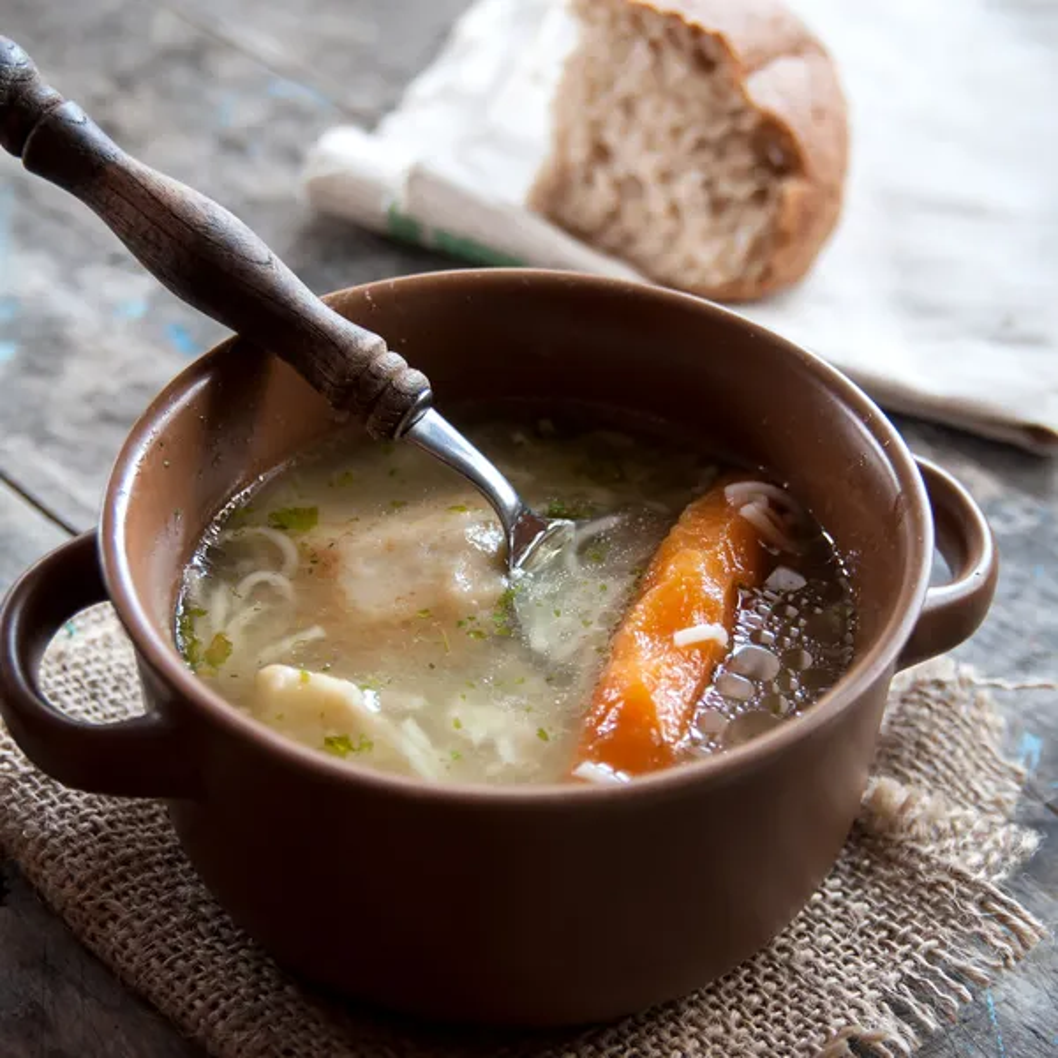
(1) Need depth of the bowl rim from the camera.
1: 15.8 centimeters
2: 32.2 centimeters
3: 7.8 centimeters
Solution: 2
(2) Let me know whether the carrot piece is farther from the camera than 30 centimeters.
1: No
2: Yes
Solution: 2
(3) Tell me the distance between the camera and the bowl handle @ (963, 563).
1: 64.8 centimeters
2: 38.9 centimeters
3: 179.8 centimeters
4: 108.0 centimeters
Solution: 2
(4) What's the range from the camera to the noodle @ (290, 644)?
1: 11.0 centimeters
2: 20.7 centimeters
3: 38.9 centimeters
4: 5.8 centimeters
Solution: 3
